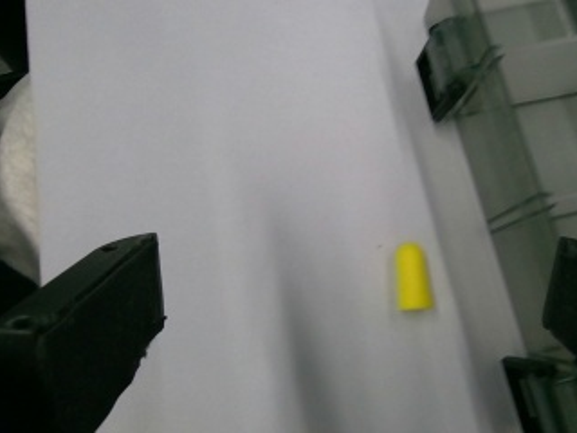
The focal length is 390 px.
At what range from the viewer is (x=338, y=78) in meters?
0.167

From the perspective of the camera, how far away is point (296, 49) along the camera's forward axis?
17.1cm

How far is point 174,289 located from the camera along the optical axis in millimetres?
154

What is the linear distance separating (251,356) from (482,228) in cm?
10.0

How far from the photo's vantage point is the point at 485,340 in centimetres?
13.9

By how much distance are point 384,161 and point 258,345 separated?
87 millimetres

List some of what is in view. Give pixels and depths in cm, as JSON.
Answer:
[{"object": "small yellow earplug", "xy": [413, 276], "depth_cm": 13.6}]

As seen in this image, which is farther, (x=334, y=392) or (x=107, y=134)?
(x=107, y=134)

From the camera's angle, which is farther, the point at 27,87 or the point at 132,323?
the point at 27,87

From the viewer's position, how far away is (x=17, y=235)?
0.802 feet

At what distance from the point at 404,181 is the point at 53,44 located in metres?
0.168

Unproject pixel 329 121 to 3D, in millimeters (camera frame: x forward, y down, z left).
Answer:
(163, -39, -17)

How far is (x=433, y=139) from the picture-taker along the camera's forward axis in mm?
157

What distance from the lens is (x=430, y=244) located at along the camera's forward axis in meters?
0.148

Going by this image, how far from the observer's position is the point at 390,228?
151mm

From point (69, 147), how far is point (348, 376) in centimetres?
14.7

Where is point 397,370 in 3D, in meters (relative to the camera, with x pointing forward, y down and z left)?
(0.139, 0.056, -0.040)

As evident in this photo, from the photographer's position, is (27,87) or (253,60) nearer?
(253,60)
